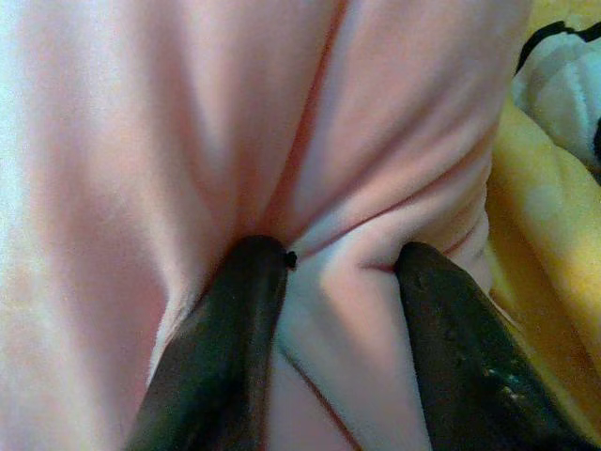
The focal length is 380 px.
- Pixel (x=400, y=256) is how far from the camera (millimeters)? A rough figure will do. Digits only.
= 92
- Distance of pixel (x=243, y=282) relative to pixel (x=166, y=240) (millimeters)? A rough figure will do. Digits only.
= 17
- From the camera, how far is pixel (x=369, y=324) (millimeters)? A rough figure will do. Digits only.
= 80
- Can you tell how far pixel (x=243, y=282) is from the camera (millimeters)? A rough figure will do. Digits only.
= 75
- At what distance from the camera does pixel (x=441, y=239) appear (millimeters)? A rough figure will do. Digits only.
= 100
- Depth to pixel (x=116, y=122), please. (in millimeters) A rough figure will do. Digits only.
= 62
